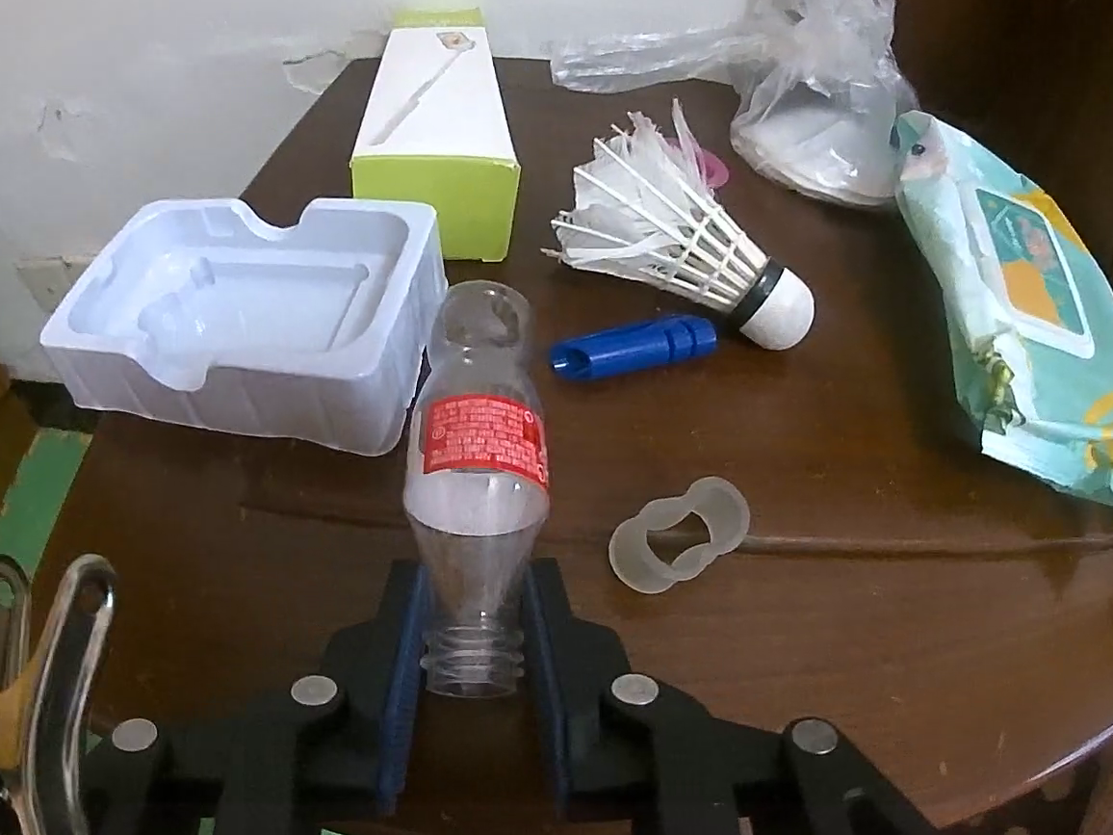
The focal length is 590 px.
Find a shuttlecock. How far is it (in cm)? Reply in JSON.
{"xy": [646, 220], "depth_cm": 15.8}
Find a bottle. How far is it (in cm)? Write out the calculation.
Position in the image: (475, 493)
Endpoints: (404, 492), (547, 485)
Apparent span = √((547 − 404)² + (492 − 485)²) = 143 px
Actual span ≈ 2.8 cm
Depth = focal length × actual span ÷ apparent span = 590 × 2.8 ÷ 143 = 11.6 cm
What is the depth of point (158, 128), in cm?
38.6
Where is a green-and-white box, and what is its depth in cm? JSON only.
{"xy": [431, 141], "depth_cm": 17.4}
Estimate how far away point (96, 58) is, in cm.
32.8
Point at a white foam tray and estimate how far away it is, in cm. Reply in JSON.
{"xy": [218, 319], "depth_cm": 18.2}
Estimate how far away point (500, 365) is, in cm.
13.3
